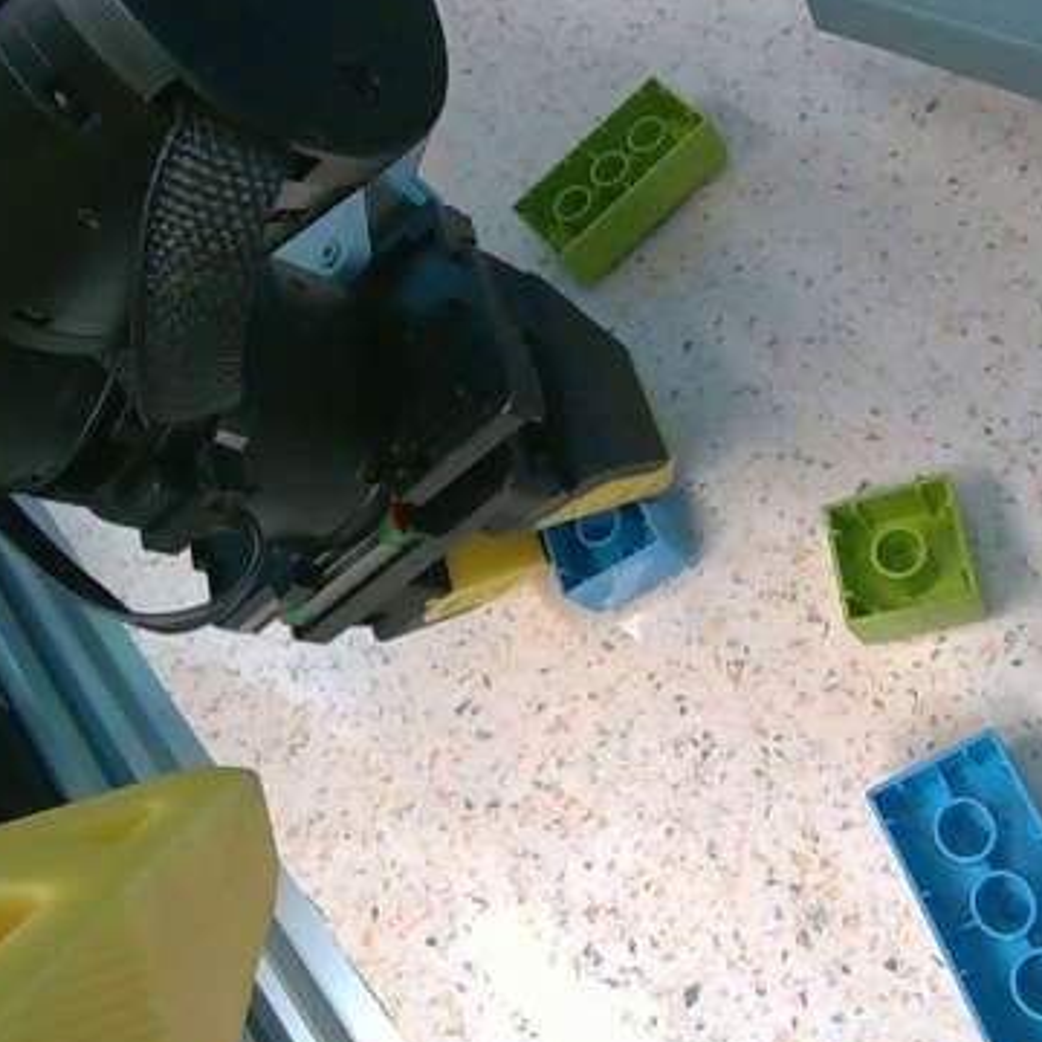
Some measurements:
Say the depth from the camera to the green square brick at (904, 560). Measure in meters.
That's 0.278 m.
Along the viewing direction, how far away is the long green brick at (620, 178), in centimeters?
The camera is 35.4 cm from the long green brick at (620, 178).
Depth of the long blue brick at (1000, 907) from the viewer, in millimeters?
The camera is 233 mm from the long blue brick at (1000, 907).
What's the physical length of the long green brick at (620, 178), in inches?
It's about 2.5 in long.
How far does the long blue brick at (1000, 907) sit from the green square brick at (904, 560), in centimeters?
That's roughly 8.0 cm.
